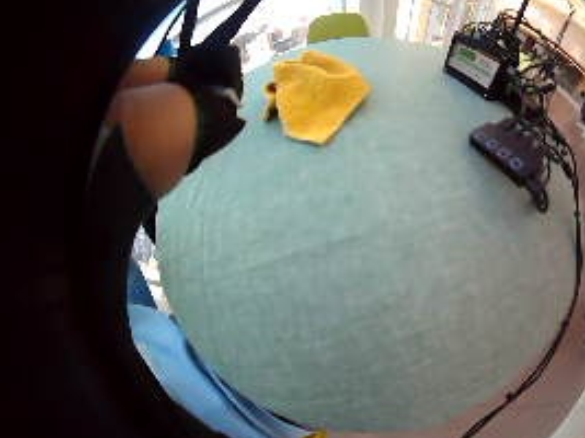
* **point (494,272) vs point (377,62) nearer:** Point (494,272).
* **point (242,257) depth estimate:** 18.0cm.
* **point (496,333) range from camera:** 5.2cm.
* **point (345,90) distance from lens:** 19.2cm.
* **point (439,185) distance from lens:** 11.9cm.
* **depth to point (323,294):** 13.8cm.
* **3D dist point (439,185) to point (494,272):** 9.5cm.
